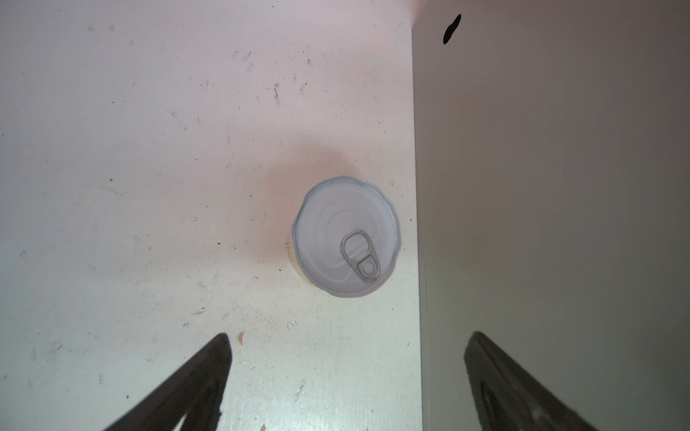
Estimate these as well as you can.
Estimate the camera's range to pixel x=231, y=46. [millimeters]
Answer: About 228 mm.
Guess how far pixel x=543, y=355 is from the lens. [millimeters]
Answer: That's 122 mm.
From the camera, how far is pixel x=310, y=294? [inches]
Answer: Pixel x=310, y=294 sits about 7.9 in away.
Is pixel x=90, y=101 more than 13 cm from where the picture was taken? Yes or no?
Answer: Yes.
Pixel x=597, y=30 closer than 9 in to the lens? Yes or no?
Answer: Yes.
